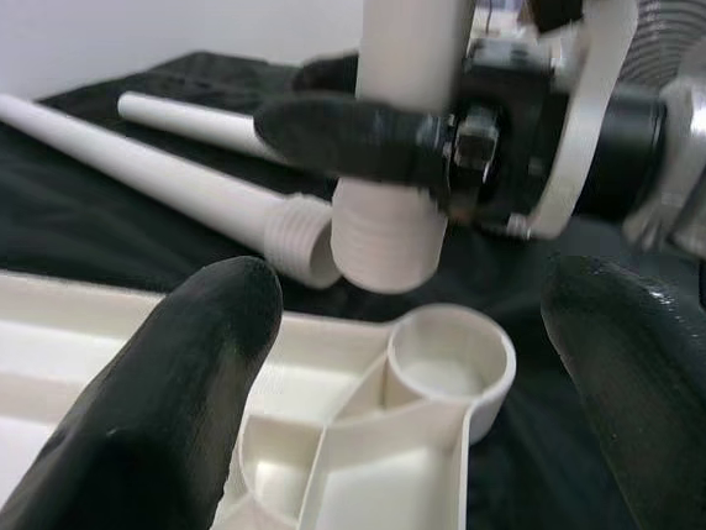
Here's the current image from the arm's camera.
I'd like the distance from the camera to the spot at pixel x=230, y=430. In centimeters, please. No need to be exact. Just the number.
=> 7
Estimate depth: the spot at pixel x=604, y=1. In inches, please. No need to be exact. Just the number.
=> 4
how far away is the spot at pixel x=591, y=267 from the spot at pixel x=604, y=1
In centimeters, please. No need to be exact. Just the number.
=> 7
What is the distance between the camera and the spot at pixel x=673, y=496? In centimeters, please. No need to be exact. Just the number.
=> 6
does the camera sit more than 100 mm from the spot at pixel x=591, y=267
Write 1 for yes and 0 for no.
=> 0
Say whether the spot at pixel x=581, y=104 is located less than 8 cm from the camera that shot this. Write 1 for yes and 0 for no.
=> 0
